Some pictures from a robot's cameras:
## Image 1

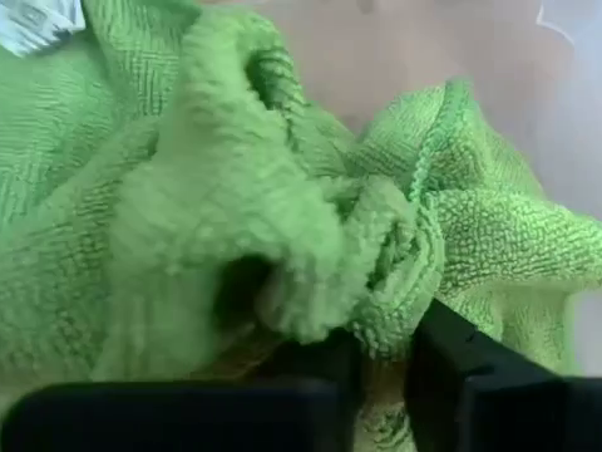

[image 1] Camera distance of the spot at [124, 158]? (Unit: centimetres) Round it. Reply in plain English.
Measured from the camera, the spot at [124, 158] is 12 cm away.

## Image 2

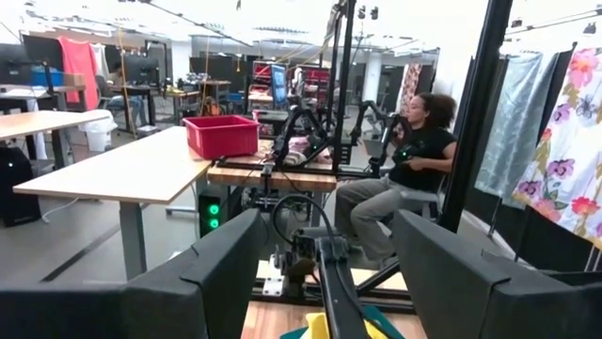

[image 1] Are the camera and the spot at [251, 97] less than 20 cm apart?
yes

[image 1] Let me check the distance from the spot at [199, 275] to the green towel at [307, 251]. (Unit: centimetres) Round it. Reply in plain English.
The segment joining the spot at [199, 275] and the green towel at [307, 251] has a length of 2 cm.

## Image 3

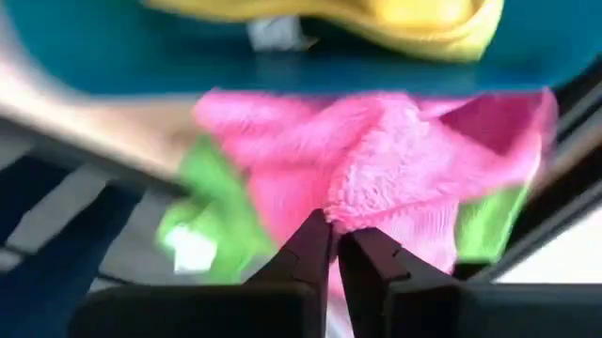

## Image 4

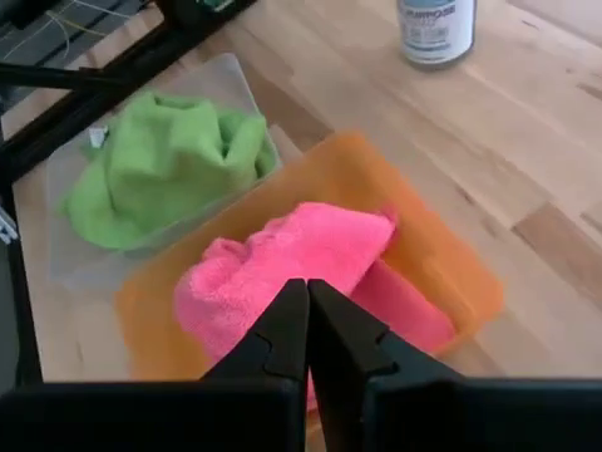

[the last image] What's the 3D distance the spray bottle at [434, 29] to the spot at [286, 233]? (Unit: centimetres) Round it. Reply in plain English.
The actual distance between the spray bottle at [434, 29] and the spot at [286, 233] is close to 26 cm.

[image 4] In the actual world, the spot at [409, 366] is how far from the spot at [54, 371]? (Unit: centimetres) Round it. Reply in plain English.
A straight line from the spot at [409, 366] to the spot at [54, 371] would be 47 cm long.

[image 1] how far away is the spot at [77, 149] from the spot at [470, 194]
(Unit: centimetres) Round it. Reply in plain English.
In the real scene, the spot at [470, 194] and the spot at [77, 149] are separated by 14 cm, point to point.

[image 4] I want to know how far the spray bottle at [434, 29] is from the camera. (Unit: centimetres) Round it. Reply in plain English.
The camera is separated from the spray bottle at [434, 29] by 39 cm.

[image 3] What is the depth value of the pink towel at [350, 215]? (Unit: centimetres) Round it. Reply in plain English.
The camera's distance to the pink towel at [350, 215] comes out to 10 cm.

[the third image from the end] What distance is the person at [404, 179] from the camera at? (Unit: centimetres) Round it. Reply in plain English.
Measured from the camera, the person at [404, 179] is 218 cm away.

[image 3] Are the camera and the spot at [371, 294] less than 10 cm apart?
yes

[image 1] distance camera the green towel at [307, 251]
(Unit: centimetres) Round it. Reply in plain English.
The camera's distance to the green towel at [307, 251] comes out to 7 cm.

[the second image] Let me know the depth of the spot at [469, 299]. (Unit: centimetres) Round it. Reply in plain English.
Along the camera's viewing axis, the spot at [469, 299] is 7 cm out.

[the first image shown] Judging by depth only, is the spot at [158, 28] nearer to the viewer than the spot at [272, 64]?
no

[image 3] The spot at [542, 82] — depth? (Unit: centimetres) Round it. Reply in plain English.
From where the picture was taken, the spot at [542, 82] is about 11 cm away.

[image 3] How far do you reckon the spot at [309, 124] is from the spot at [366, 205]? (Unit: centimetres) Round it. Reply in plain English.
The straight-line distance between the spot at [309, 124] and the spot at [366, 205] is 4 cm.

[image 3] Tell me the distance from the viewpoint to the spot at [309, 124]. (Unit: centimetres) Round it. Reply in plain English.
Looking through the camera, the spot at [309, 124] is about 12 cm away.

